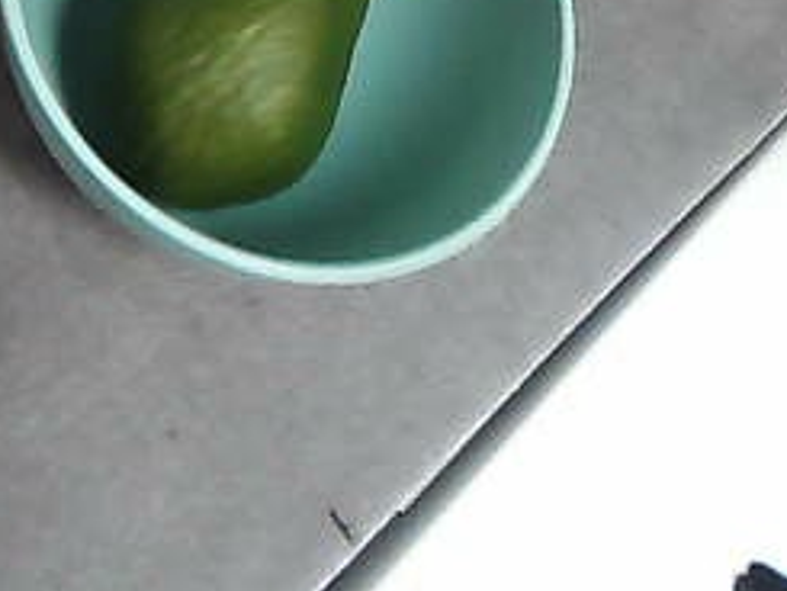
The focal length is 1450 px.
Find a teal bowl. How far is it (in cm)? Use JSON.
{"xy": [496, 133], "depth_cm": 32.5}
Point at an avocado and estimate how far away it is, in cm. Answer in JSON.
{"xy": [226, 20], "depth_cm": 29.7}
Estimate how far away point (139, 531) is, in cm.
31.8
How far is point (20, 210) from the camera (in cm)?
32.3
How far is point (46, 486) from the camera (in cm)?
31.1
